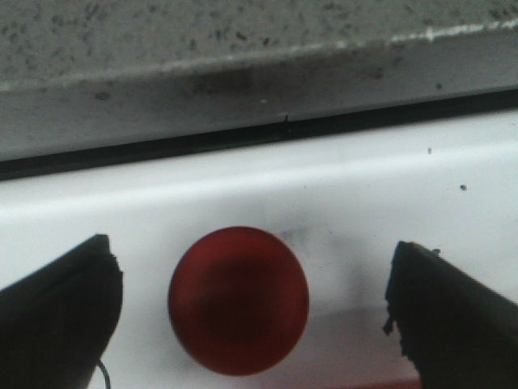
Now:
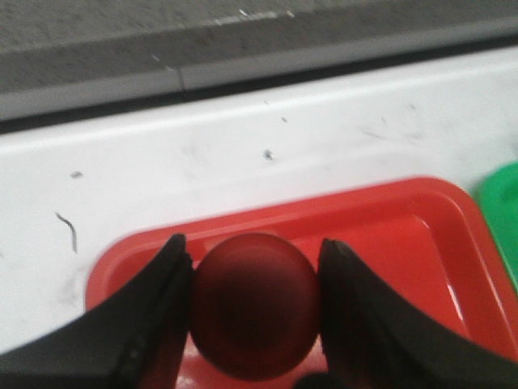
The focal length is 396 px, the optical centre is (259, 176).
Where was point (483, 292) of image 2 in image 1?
out of view
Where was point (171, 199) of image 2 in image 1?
hidden
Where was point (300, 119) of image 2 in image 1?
[495, 188]
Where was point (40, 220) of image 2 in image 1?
hidden
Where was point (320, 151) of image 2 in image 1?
out of view
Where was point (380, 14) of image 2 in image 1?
out of view
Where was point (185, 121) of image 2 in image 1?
[288, 179]
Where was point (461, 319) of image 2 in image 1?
out of view
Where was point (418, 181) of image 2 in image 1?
out of view
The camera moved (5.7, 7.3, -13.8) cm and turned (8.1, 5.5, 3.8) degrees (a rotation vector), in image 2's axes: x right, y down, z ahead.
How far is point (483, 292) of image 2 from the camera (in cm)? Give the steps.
In image 1: out of view, so can't triangulate
Depth ~ 25.5 cm
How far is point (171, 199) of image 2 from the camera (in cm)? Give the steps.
In image 1: hidden, so can't triangulate
Depth ~ 29.8 cm
